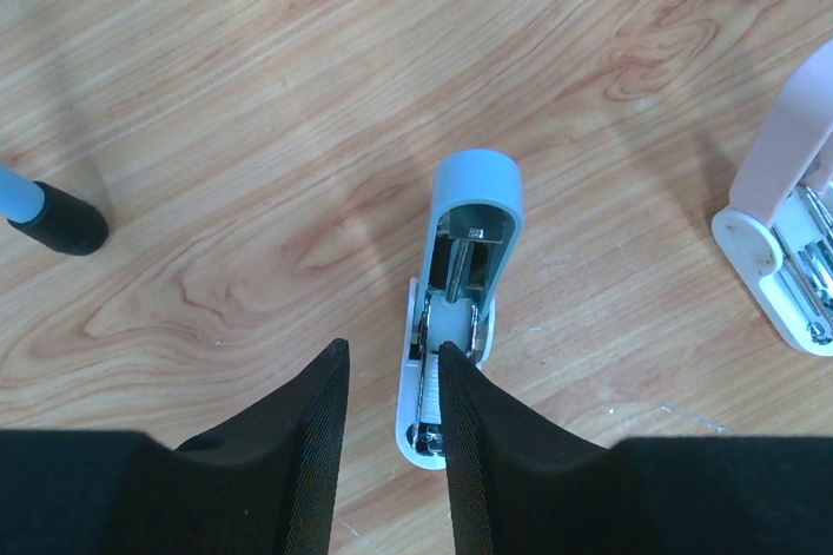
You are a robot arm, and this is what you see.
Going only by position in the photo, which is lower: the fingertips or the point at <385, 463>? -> The point at <385, 463> is lower in the photo.
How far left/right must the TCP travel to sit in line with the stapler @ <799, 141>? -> About 101 mm right.
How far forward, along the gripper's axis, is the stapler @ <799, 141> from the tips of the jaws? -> Looks like 28 mm.
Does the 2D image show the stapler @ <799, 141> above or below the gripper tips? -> The stapler @ <799, 141> appears above the gripper tips in the 2D image.
